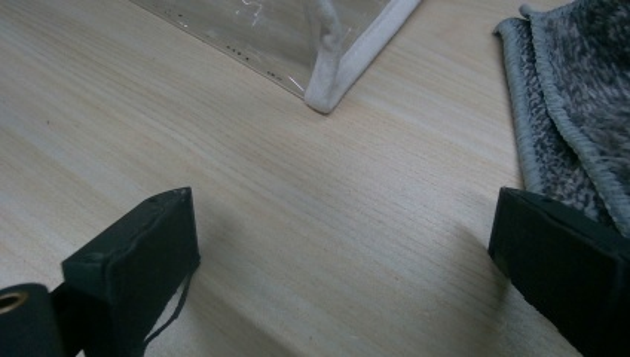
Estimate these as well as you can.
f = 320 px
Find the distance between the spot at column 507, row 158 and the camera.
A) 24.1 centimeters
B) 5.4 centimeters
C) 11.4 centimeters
C)
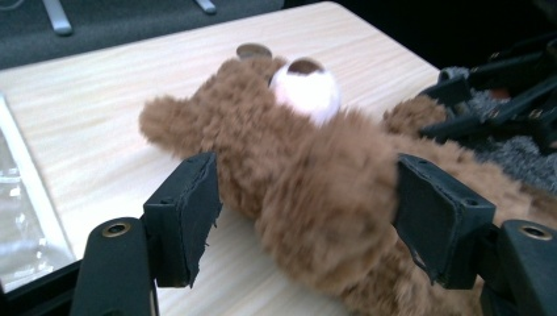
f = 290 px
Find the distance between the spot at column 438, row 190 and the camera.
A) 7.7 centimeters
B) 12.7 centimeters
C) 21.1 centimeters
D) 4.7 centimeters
A)
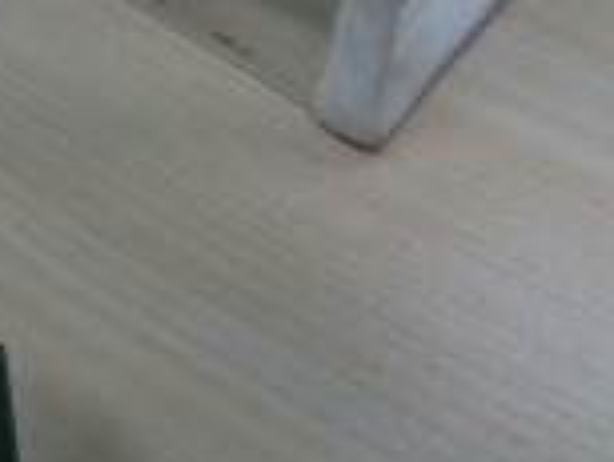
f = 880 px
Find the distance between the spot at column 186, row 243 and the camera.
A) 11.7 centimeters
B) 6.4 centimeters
A)
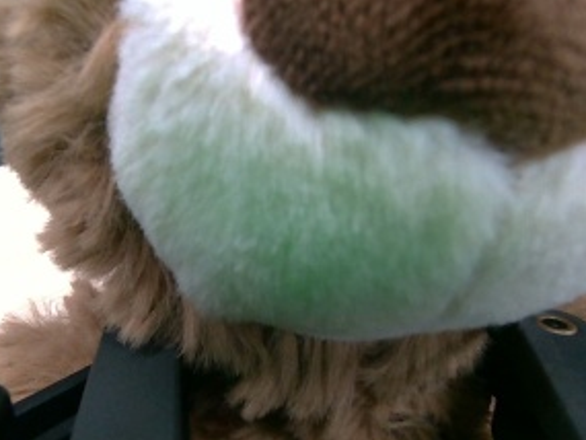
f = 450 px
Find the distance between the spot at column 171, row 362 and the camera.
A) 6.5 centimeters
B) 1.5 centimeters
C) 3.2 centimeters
A)
